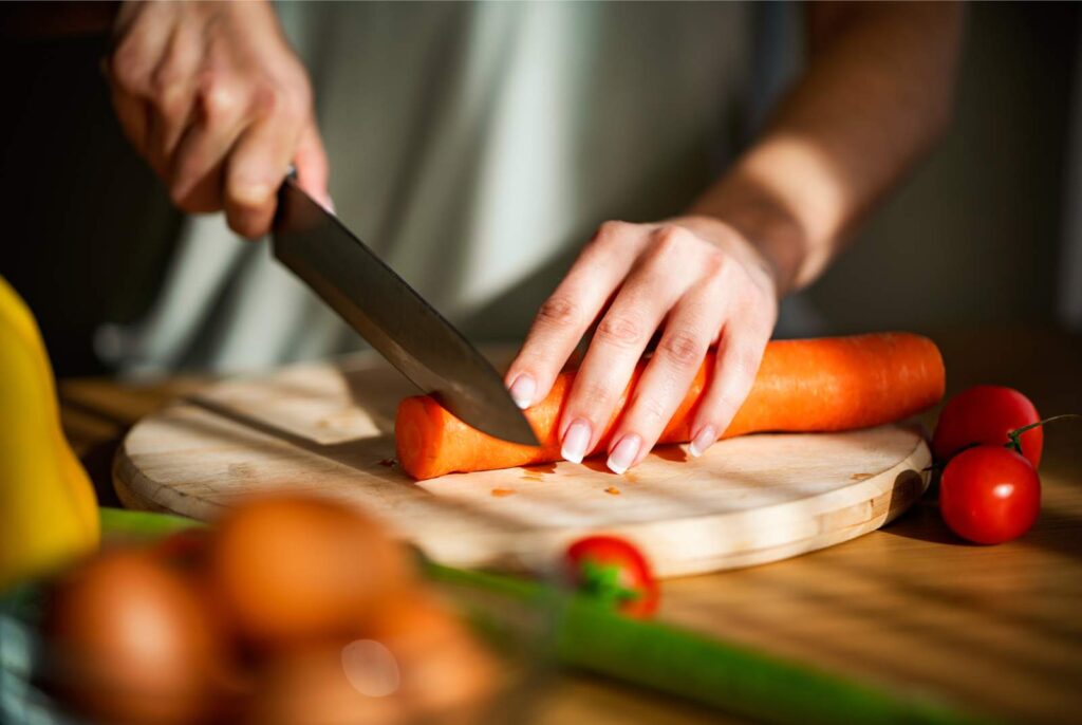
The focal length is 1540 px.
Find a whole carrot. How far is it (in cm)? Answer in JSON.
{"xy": [767, 406], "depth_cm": 61.4}
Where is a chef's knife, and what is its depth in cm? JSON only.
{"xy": [392, 316], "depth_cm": 58.3}
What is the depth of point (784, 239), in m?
0.721
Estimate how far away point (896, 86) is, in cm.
78.5
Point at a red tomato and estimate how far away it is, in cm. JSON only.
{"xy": [987, 422], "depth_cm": 59.3}
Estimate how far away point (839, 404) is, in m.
0.619
